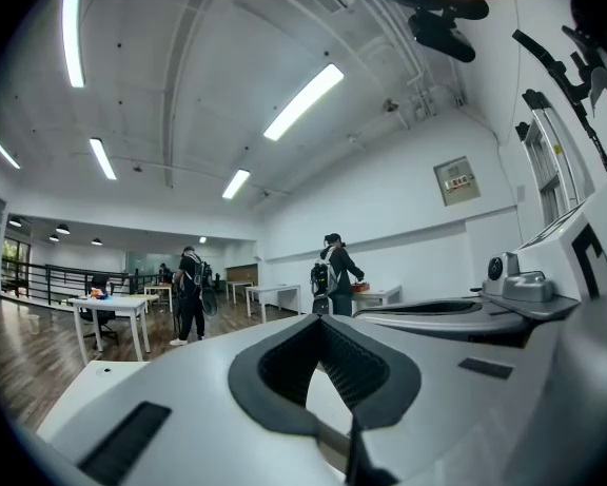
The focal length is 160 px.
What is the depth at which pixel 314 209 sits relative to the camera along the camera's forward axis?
318.8cm

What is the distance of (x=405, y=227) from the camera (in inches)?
73.20

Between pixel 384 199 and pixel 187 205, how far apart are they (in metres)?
4.51

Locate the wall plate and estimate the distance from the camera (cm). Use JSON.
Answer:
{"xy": [457, 181], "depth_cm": 132.0}

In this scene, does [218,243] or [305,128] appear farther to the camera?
[218,243]

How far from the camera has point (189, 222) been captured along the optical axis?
12.055ft

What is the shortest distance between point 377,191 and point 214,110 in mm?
2752

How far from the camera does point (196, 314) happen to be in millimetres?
2147

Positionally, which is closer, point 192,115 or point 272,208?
point 192,115

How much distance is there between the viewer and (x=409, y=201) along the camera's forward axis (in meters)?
1.81

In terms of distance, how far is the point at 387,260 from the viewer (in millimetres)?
2110

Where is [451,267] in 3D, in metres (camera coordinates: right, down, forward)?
(1.758, 0.310, 1.449)

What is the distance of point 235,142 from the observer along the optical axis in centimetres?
248.8

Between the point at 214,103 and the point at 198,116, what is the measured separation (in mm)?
376

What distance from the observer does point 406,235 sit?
190.9 cm

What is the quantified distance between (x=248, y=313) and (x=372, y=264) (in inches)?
121.27

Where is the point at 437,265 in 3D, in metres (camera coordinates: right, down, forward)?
(1.652, 0.291, 1.583)
